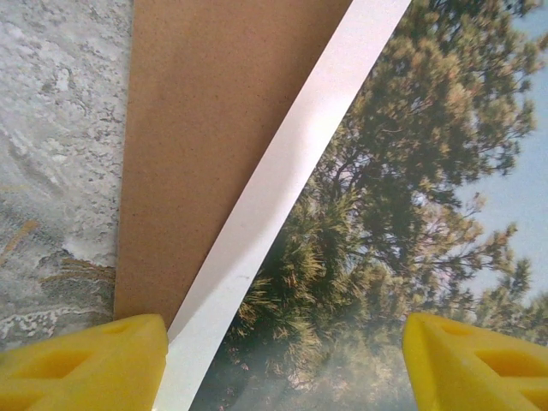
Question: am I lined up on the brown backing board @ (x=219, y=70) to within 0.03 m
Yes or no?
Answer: no

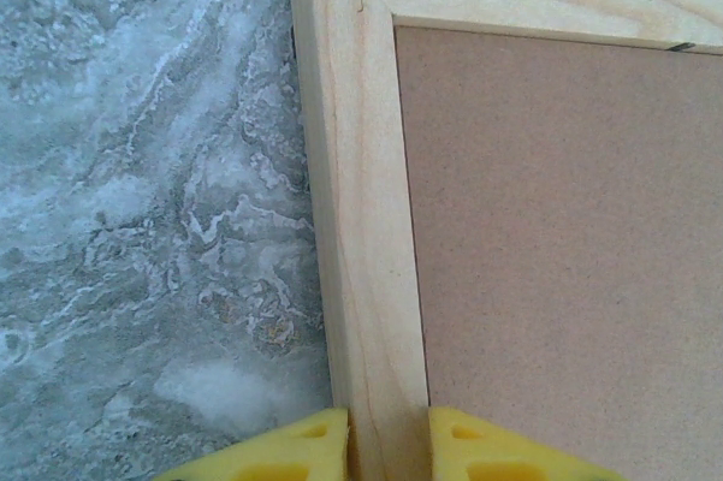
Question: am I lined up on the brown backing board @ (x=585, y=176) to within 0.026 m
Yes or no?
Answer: no

